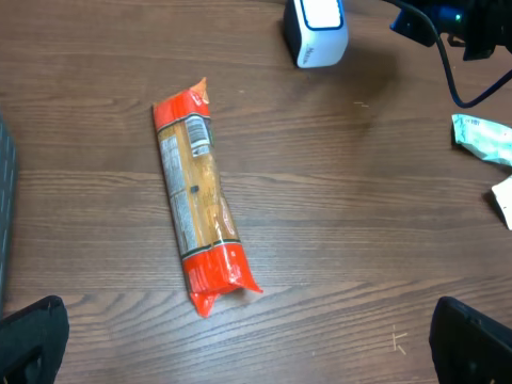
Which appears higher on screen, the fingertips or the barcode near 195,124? The barcode near 195,124.
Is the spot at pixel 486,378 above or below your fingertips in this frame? Below.
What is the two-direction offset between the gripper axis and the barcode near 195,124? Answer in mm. Left by 63mm and down by 48mm.
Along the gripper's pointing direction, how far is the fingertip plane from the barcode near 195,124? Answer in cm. 37.8cm.
